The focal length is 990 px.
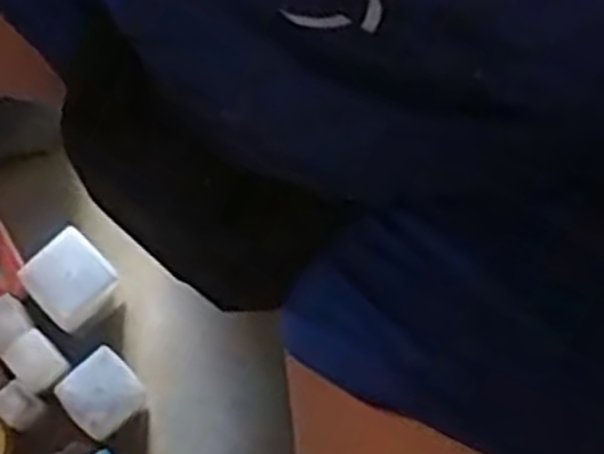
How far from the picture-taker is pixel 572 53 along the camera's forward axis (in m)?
0.275

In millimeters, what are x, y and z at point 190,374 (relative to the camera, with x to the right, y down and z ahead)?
(-93, 124, 818)

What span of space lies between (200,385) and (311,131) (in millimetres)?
449

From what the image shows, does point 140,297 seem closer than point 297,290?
No

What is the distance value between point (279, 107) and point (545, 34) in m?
0.148

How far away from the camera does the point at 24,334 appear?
2.400ft

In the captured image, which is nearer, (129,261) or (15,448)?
(15,448)

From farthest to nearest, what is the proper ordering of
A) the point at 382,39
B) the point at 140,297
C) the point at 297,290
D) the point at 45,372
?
the point at 140,297 > the point at 45,372 > the point at 297,290 > the point at 382,39

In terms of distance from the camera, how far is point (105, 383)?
0.749 m

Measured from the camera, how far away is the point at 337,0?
1.021ft

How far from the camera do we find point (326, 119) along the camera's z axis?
0.399 meters

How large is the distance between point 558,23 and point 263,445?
59.6 centimetres

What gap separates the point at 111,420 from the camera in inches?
29.46

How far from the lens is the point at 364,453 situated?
1.350ft

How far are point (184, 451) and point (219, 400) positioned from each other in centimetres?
5.1

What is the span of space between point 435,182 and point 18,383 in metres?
0.440

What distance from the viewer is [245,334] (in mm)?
825

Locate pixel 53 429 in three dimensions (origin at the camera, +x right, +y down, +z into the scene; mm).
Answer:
(-196, 160, 760)

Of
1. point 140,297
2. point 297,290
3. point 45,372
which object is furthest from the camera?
point 140,297

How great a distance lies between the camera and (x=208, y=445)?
0.802 metres

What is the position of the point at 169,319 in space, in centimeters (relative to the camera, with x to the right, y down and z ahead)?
(-11.2, 7.9, 82.9)

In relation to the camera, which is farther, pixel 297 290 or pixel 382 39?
pixel 297 290

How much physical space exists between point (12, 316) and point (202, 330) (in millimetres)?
166
